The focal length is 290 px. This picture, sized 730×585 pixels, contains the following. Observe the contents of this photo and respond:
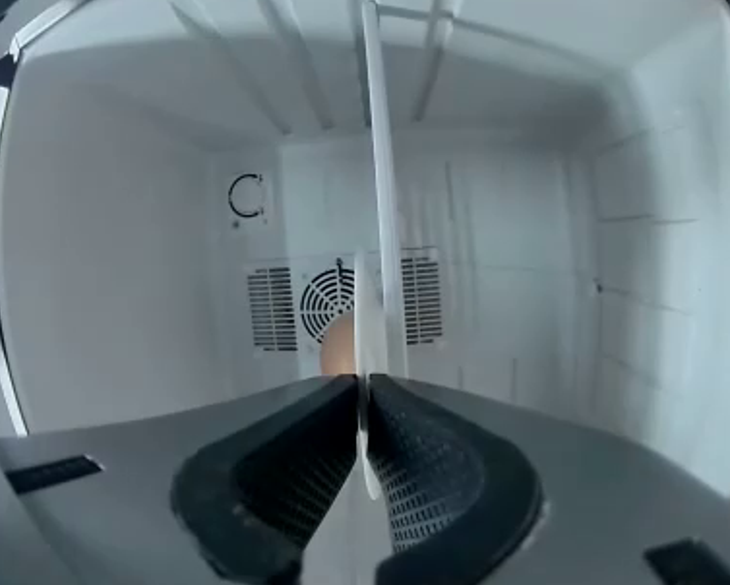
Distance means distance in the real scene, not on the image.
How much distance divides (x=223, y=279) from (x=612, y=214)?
1.265 ft

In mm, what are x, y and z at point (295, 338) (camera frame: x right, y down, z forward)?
(-72, 48, 304)

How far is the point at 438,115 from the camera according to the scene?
22.2cm

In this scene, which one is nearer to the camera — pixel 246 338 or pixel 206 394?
pixel 206 394

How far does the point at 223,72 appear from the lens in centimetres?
13.5

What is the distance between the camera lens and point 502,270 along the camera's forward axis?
282mm

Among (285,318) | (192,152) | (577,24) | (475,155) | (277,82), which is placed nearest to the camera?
(577,24)

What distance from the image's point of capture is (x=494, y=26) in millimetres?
108

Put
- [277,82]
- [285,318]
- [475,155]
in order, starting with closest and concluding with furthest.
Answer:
[277,82], [475,155], [285,318]

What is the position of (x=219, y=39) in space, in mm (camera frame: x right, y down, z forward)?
(-76, -126, 106)

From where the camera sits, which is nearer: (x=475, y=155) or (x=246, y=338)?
(x=475, y=155)

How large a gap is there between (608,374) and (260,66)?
0.38 metres

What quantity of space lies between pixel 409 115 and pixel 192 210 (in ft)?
0.72

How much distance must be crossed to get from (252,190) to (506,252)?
268mm

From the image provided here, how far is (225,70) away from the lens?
0.436 feet

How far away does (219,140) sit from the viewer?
234mm

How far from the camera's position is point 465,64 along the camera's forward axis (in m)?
0.14

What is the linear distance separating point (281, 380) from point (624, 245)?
0.36 meters

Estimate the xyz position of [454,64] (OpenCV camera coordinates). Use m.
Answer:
(0.058, -0.141, 0.145)

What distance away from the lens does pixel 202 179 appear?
0.25 metres

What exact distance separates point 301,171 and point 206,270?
139 millimetres

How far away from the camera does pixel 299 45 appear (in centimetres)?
12.0

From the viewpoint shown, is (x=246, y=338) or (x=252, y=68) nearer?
(x=252, y=68)
